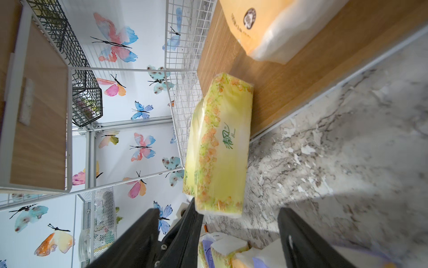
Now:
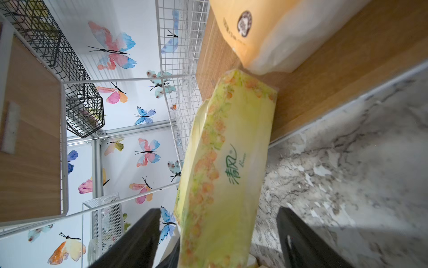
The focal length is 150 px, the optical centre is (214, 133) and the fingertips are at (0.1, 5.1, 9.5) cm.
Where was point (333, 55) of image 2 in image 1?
[318, 49]
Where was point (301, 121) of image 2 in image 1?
[292, 106]
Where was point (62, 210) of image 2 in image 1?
[66, 187]
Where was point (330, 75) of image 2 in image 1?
[316, 65]
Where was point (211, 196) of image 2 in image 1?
[215, 157]
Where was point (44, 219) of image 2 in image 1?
[50, 191]
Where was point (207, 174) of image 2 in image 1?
[211, 142]
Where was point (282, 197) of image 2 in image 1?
[273, 179]
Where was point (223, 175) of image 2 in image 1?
[221, 143]
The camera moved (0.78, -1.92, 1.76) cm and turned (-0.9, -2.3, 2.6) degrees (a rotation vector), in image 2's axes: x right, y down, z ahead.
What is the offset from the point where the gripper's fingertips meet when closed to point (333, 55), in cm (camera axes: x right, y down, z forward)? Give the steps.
Match in image 1: (318, 49)
Lens distortion: small, but non-square pixels can throw off triangulation
Depth ≈ 8.3 cm
Right of the camera ≈ 6.6 cm
Down from the camera ≈ -4.1 cm
From the fingertips = (right, down, depth) - fingertips = (6.6, -4.1, 8.3) - (0.1, 5.1, 9.5) = (6.5, -9.2, -1.2) cm
Would the fingertips close on that exact spot? no
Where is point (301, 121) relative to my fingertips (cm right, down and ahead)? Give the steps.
Match in image 1: (292, 106)
Lens distortion: small
With the camera's turn undone = (292, 106) rotated by (0.9, 2.3, -2.6) degrees = (299, 99)
Shift in y = 99 - 121 = -22 px
Pixels from centre = 99 - 133 = -34 px
Depth = (focal length · move down - pixels from centre · move ahead) / shift = (150 · (-1.92) - (-34) · 1.76) / (-22) = (-288 - (-59.84)) / (-22) = -228.16 / (-22) = 10.4 cm
Right of the camera = (x - centre x) · depth / focal length = (301 - 214) · 10.4 / 150 = 6.0 cm
Down from the camera = (y - centre y) · depth / focal length = (121 - 133) · 10.4 / 150 = -0.8 cm
From the fingertips = (right, down, depth) - fingertips = (6.0, -0.8, 10.4) - (0.1, 5.1, 9.5) = (5.9, -5.9, 0.9) cm
Would the fingertips close on that exact spot? no
